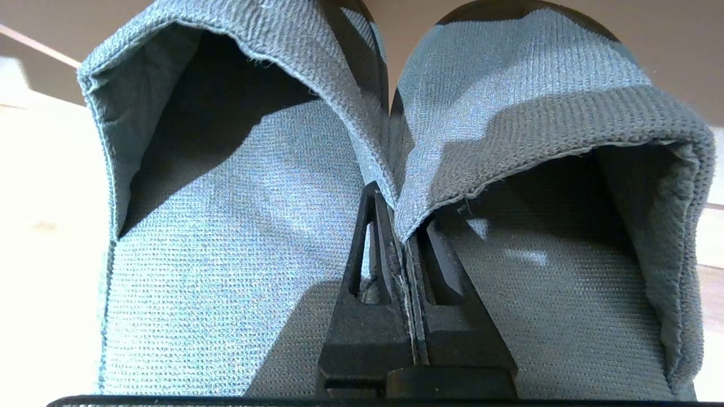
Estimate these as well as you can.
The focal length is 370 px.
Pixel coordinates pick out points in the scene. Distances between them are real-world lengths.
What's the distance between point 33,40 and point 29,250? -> The distance is about 34.0 cm.
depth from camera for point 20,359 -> Maybe 59.7 cm.
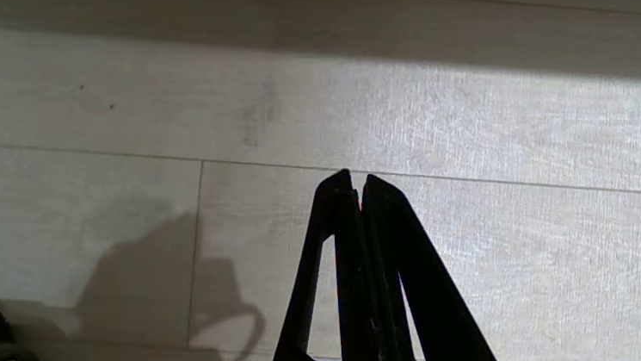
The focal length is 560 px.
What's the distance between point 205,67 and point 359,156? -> The distance is about 19.2 cm.
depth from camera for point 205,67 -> Maybe 60.7 cm.
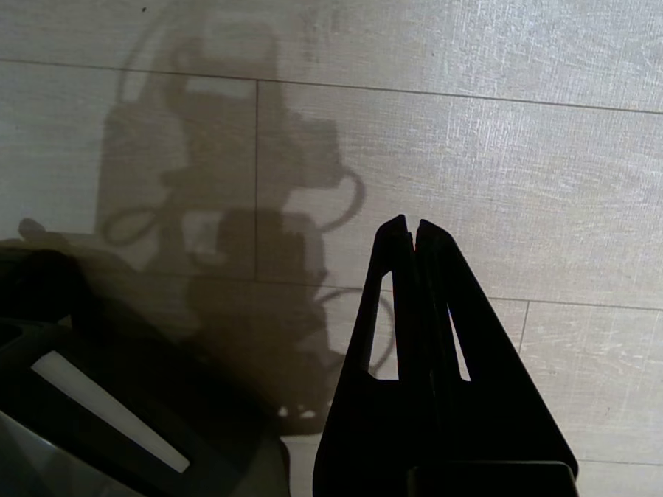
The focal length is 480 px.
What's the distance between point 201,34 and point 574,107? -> The distance is about 34.7 cm.
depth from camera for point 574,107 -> Maybe 42.2 cm.
